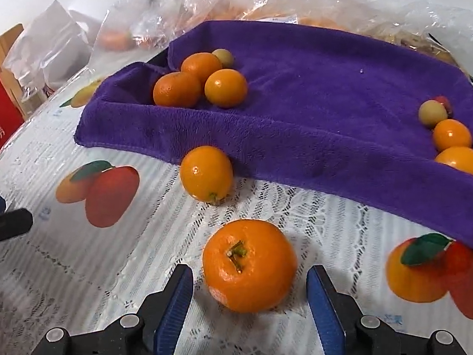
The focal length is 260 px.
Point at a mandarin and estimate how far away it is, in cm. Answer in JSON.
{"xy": [249, 266], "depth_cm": 10.0}
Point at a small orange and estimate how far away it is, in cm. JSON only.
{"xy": [206, 174], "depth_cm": 14.0}
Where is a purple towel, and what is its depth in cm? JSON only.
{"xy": [330, 118], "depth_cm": 19.2}
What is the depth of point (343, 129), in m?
0.18
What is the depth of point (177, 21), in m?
0.29
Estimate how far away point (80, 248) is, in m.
0.14
